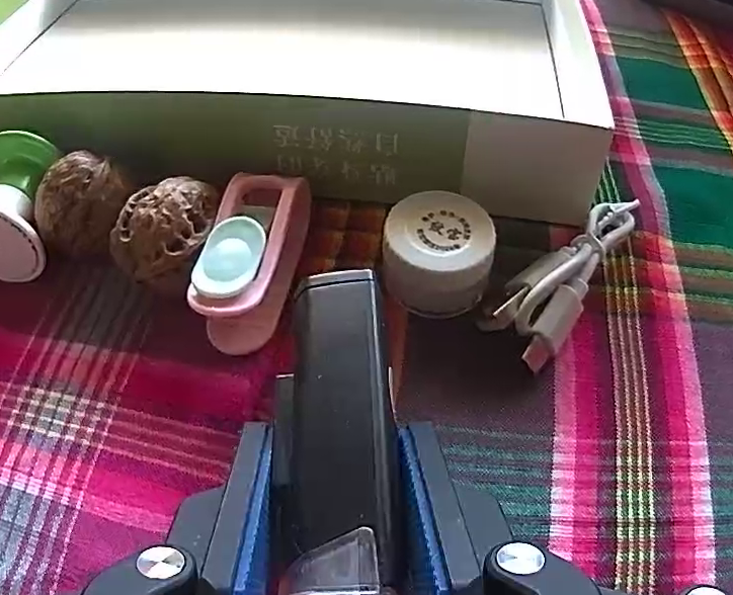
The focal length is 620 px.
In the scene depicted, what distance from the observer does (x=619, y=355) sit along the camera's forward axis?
0.146m

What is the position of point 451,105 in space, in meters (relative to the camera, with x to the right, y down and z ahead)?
(0.021, -0.047, 0.147)

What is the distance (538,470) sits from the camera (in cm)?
12.8

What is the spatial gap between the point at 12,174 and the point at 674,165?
0.209 meters

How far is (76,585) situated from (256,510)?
0.178ft

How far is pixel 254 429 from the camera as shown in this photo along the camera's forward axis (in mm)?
112

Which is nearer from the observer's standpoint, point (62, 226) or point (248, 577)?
point (248, 577)

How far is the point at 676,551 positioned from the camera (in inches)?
4.51

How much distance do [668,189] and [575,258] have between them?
0.064 metres

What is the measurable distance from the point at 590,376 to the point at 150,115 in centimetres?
13.4

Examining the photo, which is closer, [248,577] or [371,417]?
[248,577]

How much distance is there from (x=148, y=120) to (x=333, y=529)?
0.122 metres

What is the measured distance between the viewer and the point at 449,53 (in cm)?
22.8

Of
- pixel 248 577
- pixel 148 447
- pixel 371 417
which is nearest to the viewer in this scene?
pixel 248 577

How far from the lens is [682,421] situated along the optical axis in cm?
13.4

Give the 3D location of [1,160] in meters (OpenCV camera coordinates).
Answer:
(-0.106, -0.040, 0.157)

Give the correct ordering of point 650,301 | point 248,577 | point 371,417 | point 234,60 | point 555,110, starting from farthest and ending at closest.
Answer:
point 234,60, point 555,110, point 650,301, point 371,417, point 248,577

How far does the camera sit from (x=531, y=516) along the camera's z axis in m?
0.122

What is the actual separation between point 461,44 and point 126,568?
0.220 meters

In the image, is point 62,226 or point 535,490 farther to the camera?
point 62,226

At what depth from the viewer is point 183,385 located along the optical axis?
14.2cm

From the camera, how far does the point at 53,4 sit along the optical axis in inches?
10.23

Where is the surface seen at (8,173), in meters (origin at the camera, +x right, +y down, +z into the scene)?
(-0.102, -0.035, 0.155)
